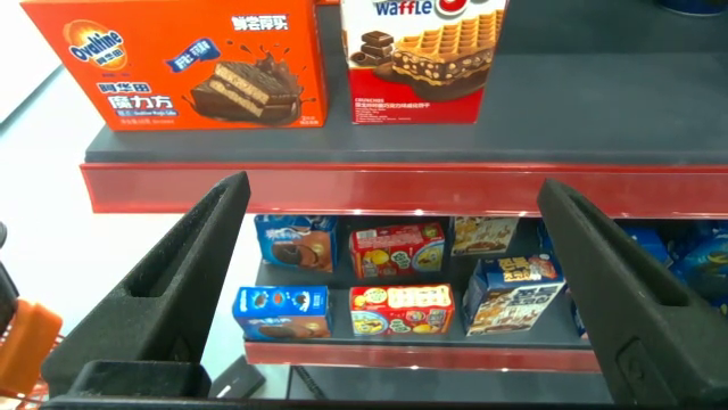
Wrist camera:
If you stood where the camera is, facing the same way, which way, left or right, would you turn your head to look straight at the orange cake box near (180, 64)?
left
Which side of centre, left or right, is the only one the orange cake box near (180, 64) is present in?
left
